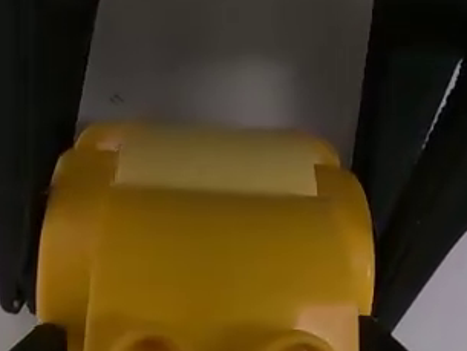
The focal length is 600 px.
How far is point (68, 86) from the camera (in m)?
0.100
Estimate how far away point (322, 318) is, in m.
0.078
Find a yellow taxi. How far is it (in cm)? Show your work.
Location: (221, 272)
Edge pixels: (37, 311), (371, 311)
Span in the image = 371 − 37 = 334 px
Physical span ≈ 4.8 cm
Depth = focal length × physical span ÷ span in the image = 600 × 4.8 ÷ 334 = 8.6 cm
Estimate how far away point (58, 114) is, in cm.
9.8
